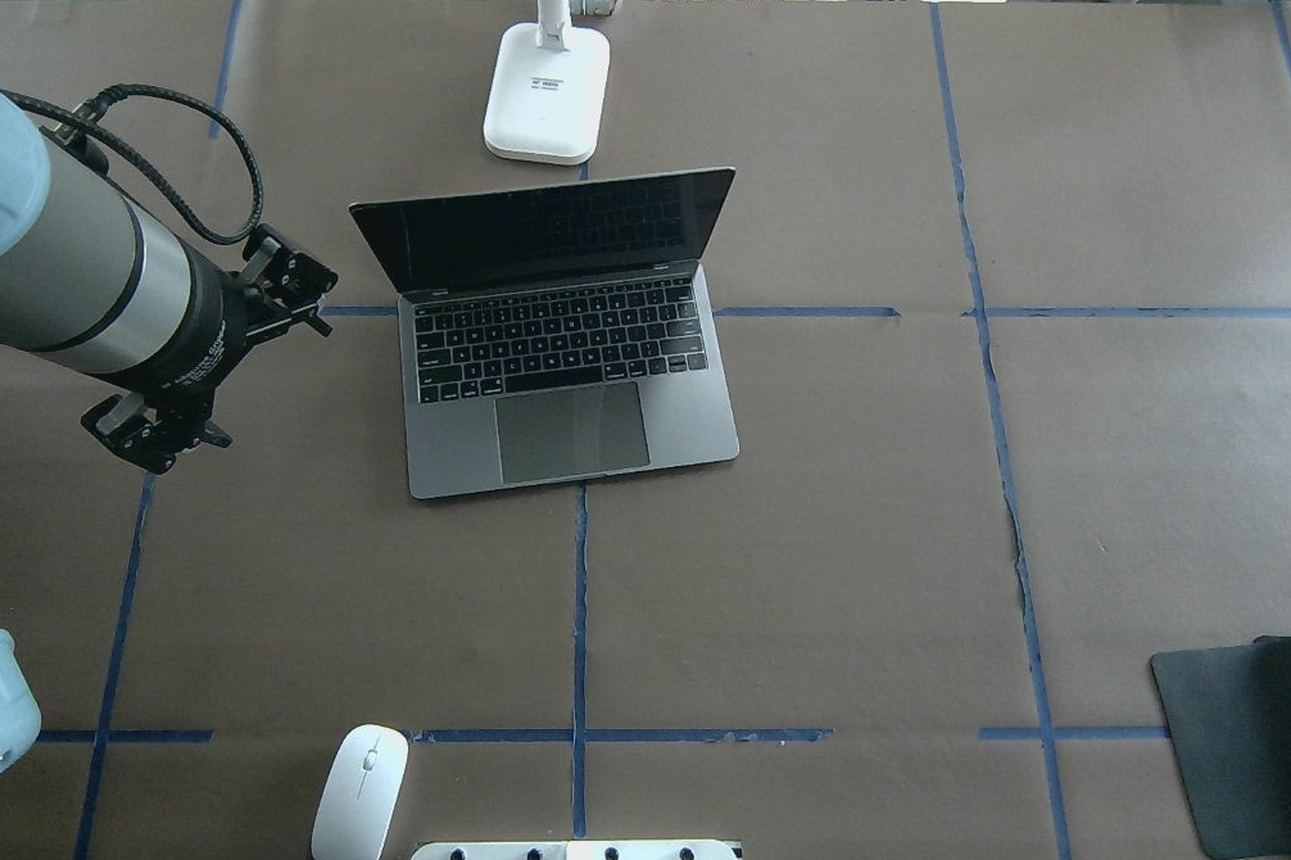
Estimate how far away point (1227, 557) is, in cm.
81.7
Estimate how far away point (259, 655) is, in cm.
77.4
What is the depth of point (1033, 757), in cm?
75.5
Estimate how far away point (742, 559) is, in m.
0.814
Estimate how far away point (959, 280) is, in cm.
91.2
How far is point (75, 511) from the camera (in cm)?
82.1
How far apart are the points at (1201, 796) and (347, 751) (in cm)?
70.6
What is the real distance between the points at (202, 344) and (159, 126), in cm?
69.8
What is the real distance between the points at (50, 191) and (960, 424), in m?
0.772
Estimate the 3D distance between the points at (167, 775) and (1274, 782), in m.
0.917
